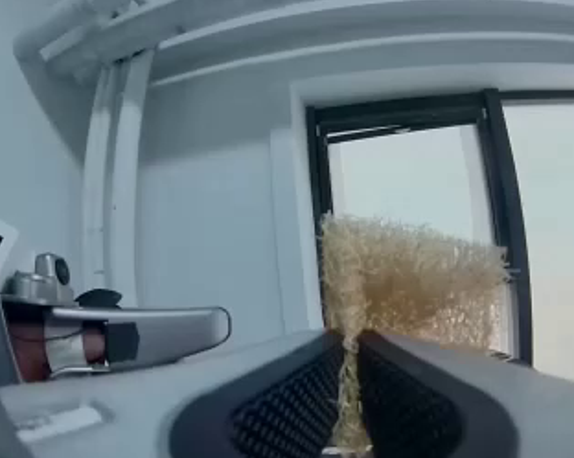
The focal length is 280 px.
Please tell me the depth of the sponge at (413, 276) as seen from the camera. -> About 3.4in from the camera.
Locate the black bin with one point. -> No black bin in view, so I can't say.
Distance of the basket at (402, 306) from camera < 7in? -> I don't see the basket anywhere in the frame.
Please report the distance between the lens and point (541, 10). -> Estimated at 26.1in.
